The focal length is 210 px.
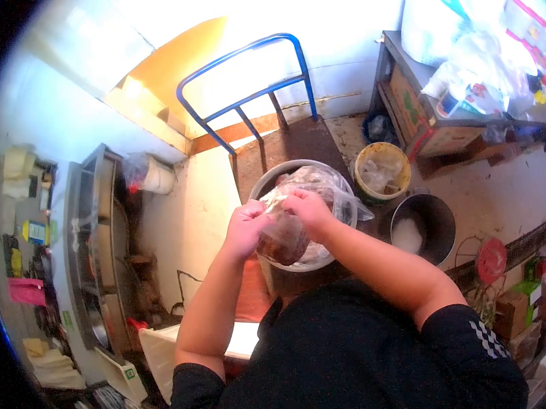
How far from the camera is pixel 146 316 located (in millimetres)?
1372

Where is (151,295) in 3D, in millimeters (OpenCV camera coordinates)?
(-1098, 792, 1501)

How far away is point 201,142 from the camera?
183.1cm

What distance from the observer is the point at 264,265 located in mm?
1135

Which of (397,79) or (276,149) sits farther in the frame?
(276,149)

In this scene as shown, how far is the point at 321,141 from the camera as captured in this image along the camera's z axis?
1.213 metres

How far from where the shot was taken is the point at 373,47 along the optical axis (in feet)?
2.615

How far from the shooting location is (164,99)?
2.009 meters

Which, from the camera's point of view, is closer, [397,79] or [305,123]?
[397,79]

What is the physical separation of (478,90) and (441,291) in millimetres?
698

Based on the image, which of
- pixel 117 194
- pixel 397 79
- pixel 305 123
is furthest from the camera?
pixel 117 194

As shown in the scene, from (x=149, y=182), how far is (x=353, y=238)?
1723mm

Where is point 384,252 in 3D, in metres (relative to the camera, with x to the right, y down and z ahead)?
(0.183, 0.081, 0.306)

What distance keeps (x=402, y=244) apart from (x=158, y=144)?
2.013 metres

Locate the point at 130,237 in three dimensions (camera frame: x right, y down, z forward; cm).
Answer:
(-130.4, 29.1, 157.0)

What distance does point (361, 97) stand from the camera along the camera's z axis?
4.112ft

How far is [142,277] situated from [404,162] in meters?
2.177

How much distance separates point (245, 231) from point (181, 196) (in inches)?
61.52

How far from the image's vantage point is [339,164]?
45.89 inches

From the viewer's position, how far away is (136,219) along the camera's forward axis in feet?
5.404

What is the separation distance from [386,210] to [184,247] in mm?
1600

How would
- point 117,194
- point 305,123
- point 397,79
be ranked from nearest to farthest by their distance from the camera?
point 397,79, point 305,123, point 117,194

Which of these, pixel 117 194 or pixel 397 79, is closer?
pixel 397 79
